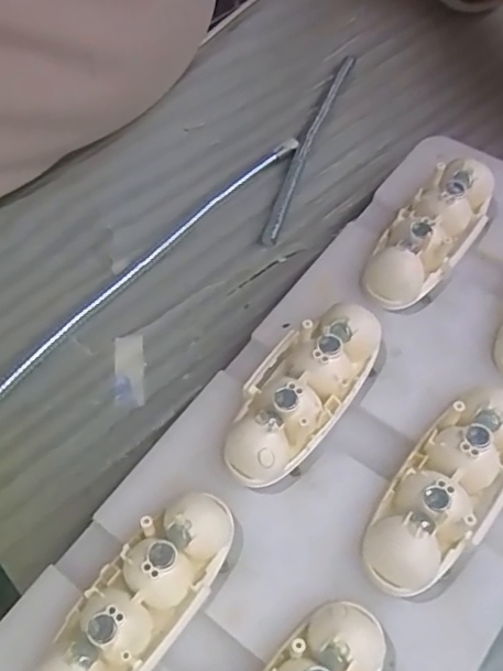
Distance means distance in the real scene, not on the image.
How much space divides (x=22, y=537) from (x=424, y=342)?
0.14 meters

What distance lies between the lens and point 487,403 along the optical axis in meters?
0.18

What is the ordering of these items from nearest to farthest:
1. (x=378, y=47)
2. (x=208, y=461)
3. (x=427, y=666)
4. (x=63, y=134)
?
(x=427, y=666) → (x=208, y=461) → (x=63, y=134) → (x=378, y=47)

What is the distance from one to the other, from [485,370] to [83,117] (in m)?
0.17

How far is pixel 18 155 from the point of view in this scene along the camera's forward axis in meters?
0.23

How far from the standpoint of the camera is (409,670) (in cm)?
15.8

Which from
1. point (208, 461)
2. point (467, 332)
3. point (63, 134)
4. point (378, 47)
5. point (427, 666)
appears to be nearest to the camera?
point (427, 666)

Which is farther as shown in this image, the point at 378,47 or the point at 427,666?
the point at 378,47

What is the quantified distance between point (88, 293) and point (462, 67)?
0.649 ft

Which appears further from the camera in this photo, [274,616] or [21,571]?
[21,571]

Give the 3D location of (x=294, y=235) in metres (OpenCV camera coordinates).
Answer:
(0.016, -0.038, 0.259)

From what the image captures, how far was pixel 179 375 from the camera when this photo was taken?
227 mm

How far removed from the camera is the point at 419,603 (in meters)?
0.17

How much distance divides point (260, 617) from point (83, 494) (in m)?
0.07

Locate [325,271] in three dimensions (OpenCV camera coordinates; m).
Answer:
(0.024, -0.021, 0.222)

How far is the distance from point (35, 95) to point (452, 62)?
7.47 inches

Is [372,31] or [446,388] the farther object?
[372,31]

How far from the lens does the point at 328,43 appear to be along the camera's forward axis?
0.32 m

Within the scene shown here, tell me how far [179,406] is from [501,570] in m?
0.11

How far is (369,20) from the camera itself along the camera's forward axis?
1.077ft

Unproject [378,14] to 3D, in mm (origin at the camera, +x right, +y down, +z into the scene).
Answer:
(61, -155, 332)

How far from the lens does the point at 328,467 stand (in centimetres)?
18.8

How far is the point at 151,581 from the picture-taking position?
6.24 inches
